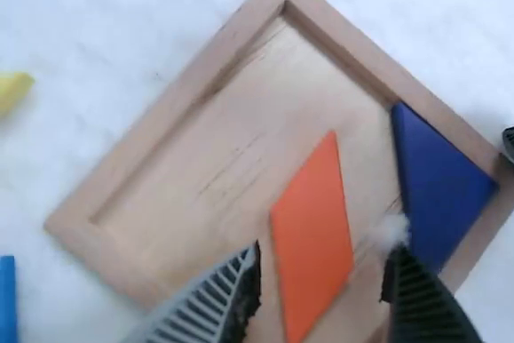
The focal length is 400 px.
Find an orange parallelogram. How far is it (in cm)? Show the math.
Pixel: (311, 248)
Edge pixels: (272, 246), (349, 236)
Apparent size = sqrt((349 - 272)^2 + (246 - 236)^2) = 78 px
Physical size ≈ 2.8 cm
Depth = focal length * physical size / apparent size = 400 * 2.8 / 78 = 14.4 cm
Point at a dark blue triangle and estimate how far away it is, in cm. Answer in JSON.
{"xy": [435, 195], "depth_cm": 14.3}
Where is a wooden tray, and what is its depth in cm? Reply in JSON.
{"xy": [170, 104], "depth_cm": 14.2}
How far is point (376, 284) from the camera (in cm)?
14.4
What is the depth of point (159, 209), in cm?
14.0
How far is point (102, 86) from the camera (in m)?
0.143
